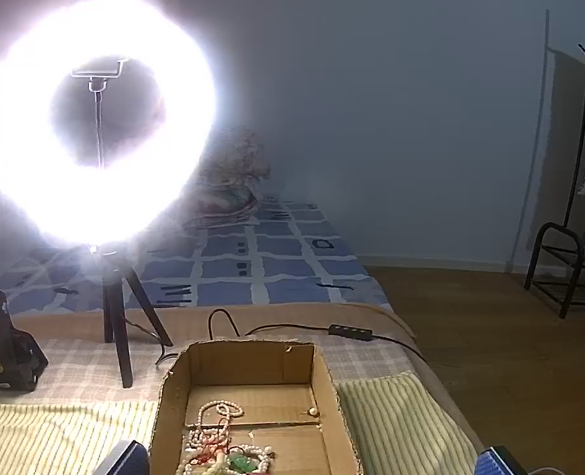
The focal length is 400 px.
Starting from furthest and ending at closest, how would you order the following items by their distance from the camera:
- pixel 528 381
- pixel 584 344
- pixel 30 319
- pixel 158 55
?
pixel 584 344
pixel 528 381
pixel 30 319
pixel 158 55

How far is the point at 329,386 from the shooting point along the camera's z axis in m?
0.393

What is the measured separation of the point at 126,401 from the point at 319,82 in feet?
5.113

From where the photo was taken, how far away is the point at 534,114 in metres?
1.766

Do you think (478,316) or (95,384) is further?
(478,316)

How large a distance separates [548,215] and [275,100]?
1.604 meters

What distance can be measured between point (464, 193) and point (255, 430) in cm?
180.2

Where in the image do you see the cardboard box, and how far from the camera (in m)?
(338, 415), 0.352 m

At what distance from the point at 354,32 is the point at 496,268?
145.5 centimetres

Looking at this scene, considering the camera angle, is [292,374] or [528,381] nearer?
[292,374]

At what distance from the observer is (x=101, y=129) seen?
432mm

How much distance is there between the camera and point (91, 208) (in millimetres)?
452

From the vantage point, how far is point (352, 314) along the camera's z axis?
693 millimetres

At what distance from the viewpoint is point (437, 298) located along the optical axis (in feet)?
5.277

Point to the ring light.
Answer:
(101, 117)

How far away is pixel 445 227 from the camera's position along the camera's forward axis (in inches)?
75.77

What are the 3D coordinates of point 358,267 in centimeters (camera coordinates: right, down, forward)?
(16.4, 7.4, 97.9)

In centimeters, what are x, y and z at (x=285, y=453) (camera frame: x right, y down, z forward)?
(-0.8, 21.9, 36.0)

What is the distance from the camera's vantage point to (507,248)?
1982 millimetres
